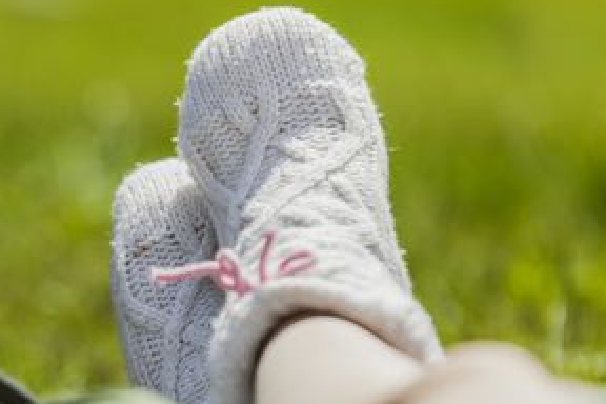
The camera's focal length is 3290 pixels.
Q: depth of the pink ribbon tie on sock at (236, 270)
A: About 1.51 meters.
